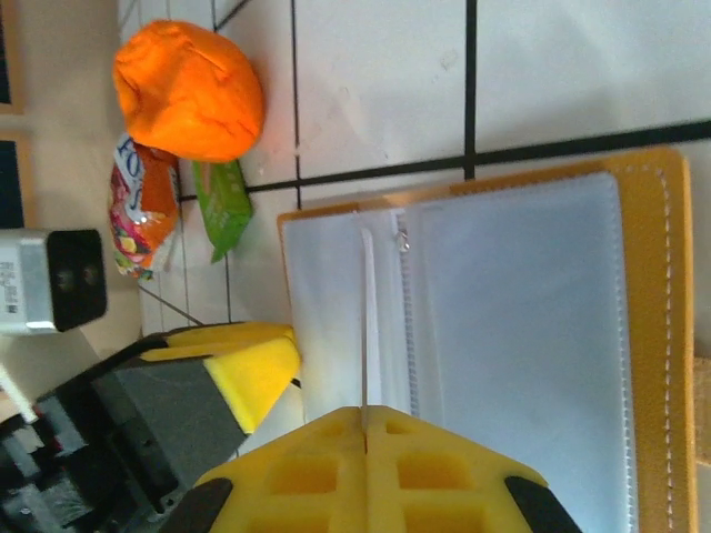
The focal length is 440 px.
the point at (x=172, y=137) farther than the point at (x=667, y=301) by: 4.4 inches
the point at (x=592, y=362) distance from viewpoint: 3.7 inches
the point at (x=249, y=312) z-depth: 10.5 inches
